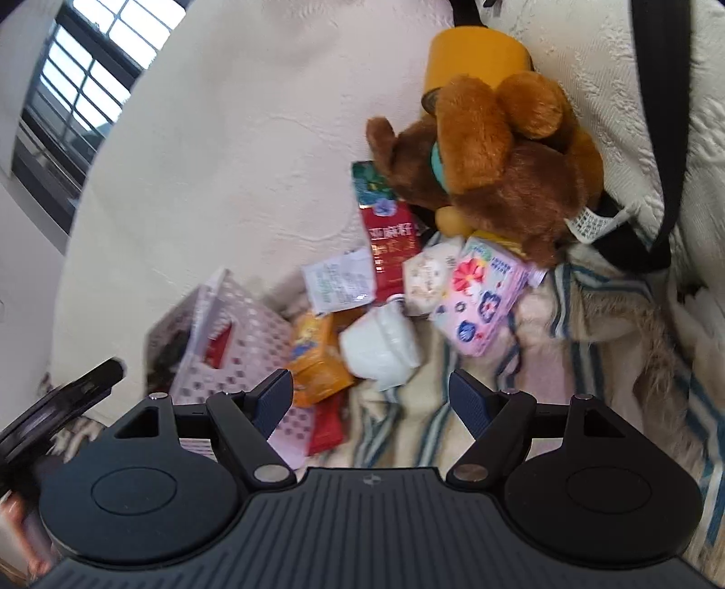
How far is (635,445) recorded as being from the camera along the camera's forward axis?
5.6cm

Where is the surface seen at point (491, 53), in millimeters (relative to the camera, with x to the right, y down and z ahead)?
(91, -194, 186)

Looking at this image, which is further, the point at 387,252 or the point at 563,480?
the point at 387,252

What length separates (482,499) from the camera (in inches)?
1.98

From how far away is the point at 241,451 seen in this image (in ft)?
0.21

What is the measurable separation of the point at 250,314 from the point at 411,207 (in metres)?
0.20

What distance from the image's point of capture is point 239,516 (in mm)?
45

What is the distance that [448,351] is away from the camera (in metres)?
0.26

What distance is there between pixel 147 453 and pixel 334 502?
4.1cm

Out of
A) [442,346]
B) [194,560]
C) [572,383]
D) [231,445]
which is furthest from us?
[442,346]

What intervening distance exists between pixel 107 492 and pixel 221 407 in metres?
0.04

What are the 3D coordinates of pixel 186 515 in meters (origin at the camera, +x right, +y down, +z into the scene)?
(-0.030, 0.034, 0.042)

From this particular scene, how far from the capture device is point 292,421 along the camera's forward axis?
0.31 m

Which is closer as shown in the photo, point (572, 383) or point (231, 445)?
point (231, 445)

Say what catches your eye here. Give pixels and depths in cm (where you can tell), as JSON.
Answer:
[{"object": "orange carton", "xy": [316, 357]}, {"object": "red packet", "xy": [391, 253], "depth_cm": 31.9}, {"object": "brown plush dog", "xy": [493, 163]}, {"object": "pink floral tissue pack", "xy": [482, 290]}, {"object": "white ceramic cup", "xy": [380, 346]}, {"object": "pink perforated basket", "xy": [236, 335]}]

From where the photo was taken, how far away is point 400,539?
43mm

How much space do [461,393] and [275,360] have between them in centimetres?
26.1

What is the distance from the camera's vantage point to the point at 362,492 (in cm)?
5.3
